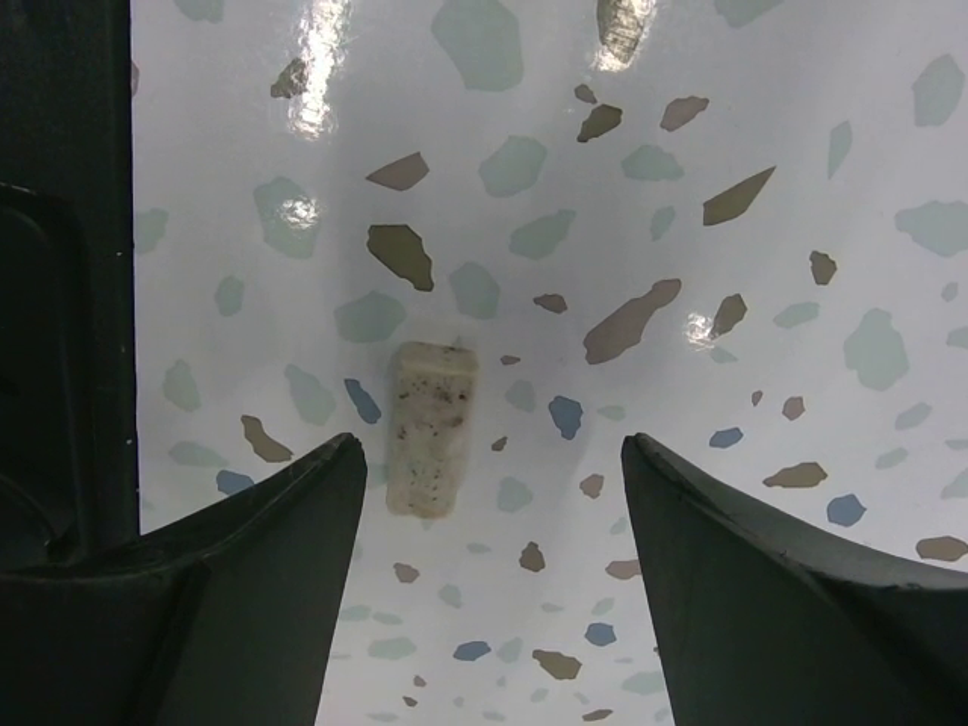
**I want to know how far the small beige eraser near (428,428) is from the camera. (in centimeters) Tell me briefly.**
It's about 16.0 cm away.

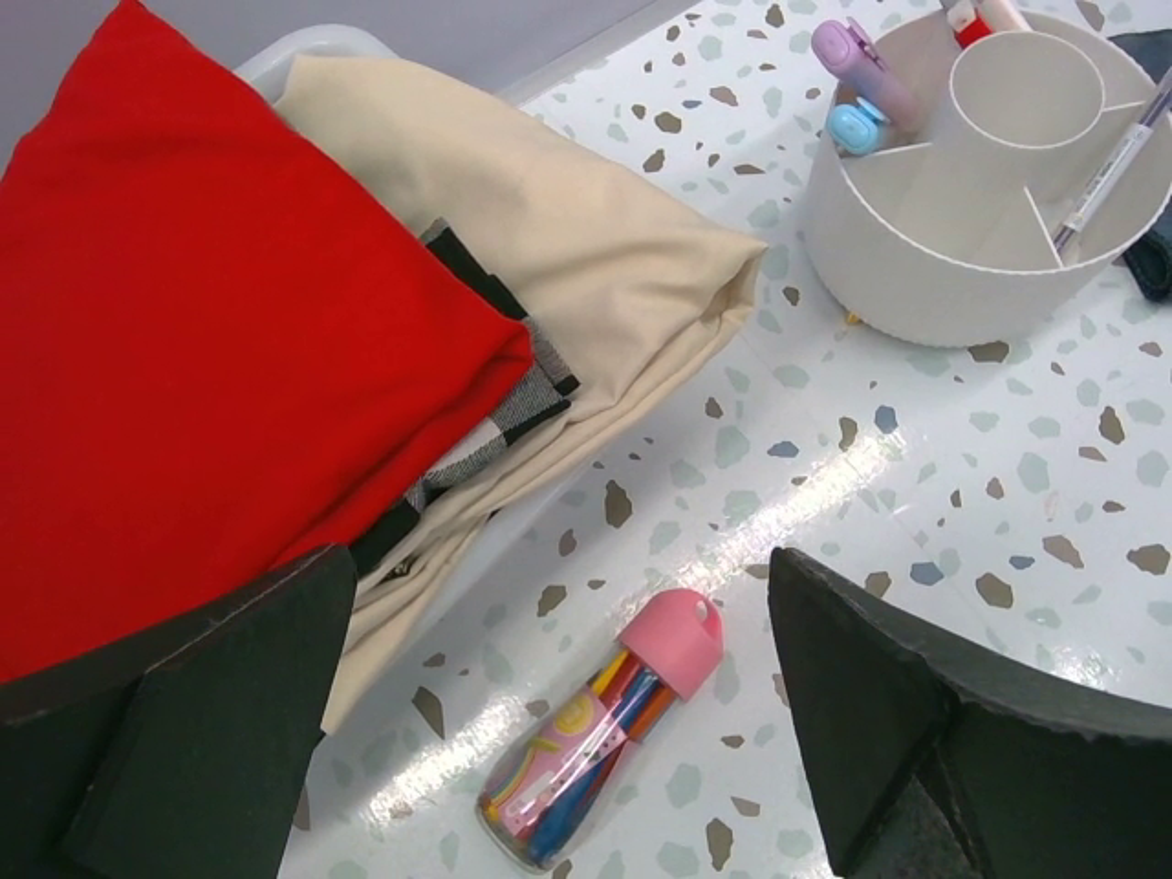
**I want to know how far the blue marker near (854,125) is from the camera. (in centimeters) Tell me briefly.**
It's about 29.7 cm away.

